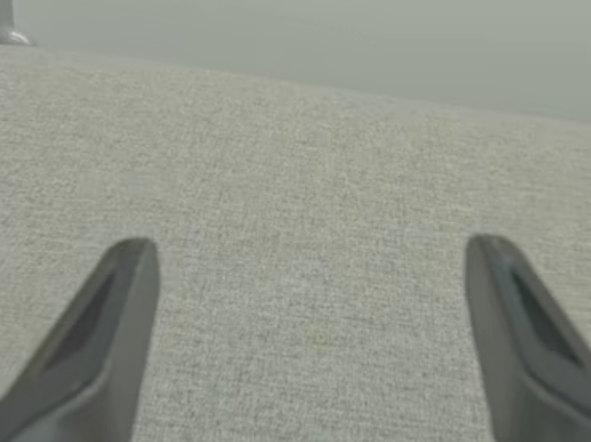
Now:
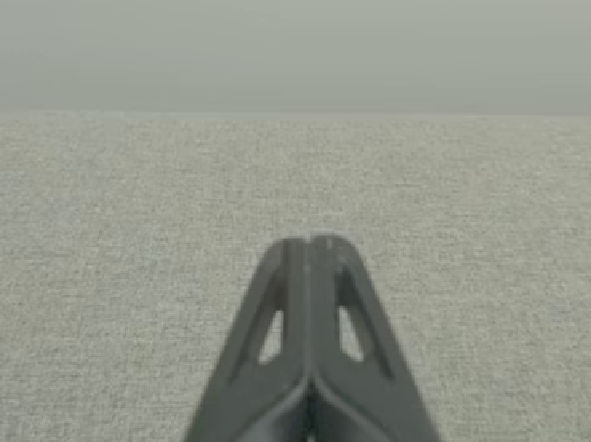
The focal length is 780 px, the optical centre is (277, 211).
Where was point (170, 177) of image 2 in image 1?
[291, 148]
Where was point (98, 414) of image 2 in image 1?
[221, 385]
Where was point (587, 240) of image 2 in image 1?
out of view
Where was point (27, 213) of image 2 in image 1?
[145, 164]
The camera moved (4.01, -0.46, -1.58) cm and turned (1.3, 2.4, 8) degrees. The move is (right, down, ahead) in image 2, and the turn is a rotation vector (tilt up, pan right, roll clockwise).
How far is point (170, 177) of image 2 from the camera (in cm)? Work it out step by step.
Match in image 1: (291, 148)
Lens distortion: small
Corrected for the turn = (291, 148) rotated by (-1.3, -2.4, -8) degrees = (251, 167)
Disparity in x = 251 − 170 = 81 px
Pixels from centre = 251 − 277 = -26 px
Depth = (focal length × move right − pixels from centre × move ahead) / disparity = (780 × 4.01 − (-26) × (-1.58)) / 81 = (3127.8 − 41.08) / 81 = 3086.72 / 81 = 38.1 cm
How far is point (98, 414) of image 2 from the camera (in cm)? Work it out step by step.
Match in image 1: (221, 385)
Lens distortion: small
Corrected for the turn = (221, 385) rotated by (-1.3, -2.4, -8) degrees = (214, 413)
Disparity in x = 214 − 98 = 116 px
Pixels from centre = 214 − 277 = -63 px
Depth = (focal length × move right − pixels from centre × move ahead) / disparity = (780 × 4.01 − (-63) × (-1.58)) / 116 = (3127.8 − 99.54) / 116 = 3028.26 / 116 = 26.1 cm
